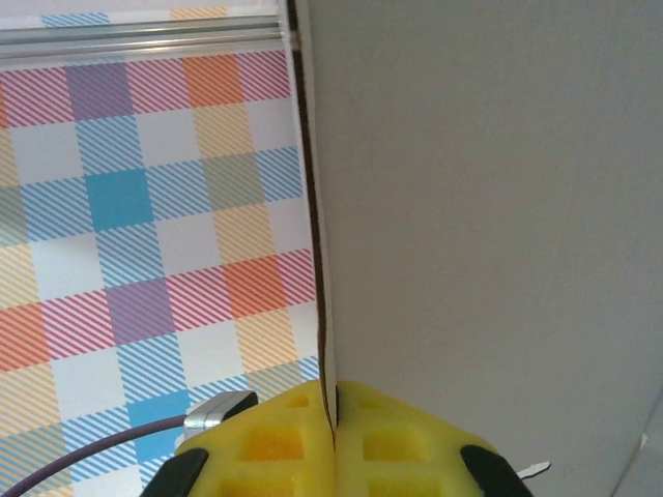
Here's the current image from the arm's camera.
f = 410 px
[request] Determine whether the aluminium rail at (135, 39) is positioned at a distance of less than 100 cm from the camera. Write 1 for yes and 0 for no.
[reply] 1
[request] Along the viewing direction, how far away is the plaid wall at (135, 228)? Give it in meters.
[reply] About 0.623 m
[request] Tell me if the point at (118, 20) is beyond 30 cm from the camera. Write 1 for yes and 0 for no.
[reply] 1
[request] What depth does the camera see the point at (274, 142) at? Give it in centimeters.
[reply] About 68.4 cm
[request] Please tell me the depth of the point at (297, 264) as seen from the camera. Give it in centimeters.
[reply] About 67.1 cm
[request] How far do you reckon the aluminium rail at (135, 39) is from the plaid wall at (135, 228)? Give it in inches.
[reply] About 11.7 in
